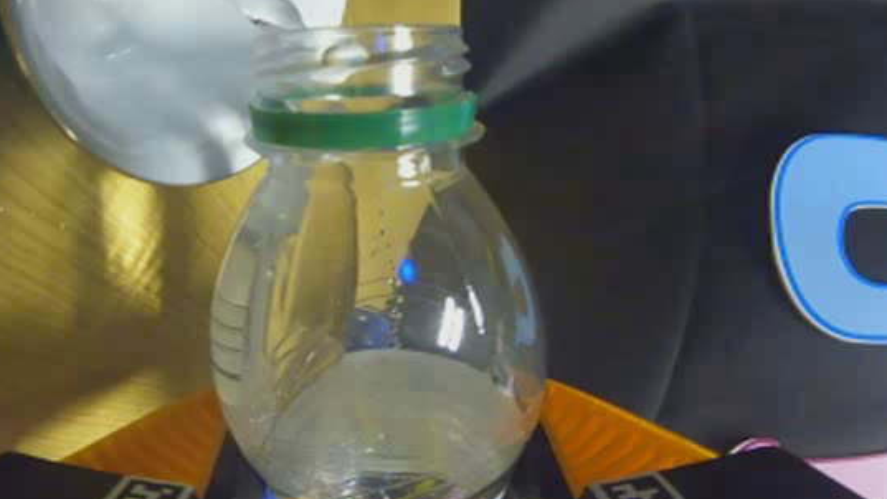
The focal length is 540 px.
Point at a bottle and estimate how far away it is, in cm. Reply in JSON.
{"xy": [377, 337], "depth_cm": 8.9}
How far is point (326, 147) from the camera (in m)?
0.083
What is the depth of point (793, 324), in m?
0.424
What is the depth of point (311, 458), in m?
0.094
